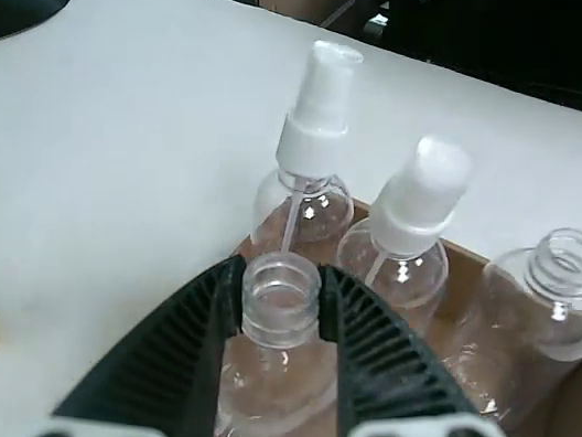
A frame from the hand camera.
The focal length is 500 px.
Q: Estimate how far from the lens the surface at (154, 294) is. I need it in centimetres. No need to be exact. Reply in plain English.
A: In camera coordinates, the surface at (154, 294) has a depth of 30cm.
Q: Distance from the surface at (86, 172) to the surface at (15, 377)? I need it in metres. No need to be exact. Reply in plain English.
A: A string stretched from the surface at (15, 377) to the surface at (86, 172) would measure 0.17m.
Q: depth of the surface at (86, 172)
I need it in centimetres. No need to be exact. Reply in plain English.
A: The camera sees the surface at (86, 172) at a depth of 38cm.
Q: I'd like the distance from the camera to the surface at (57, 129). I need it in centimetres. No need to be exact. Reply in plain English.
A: The camera sees the surface at (57, 129) at a depth of 41cm.
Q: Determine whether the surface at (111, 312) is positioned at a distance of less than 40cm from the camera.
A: Yep
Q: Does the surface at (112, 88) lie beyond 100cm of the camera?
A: Nope
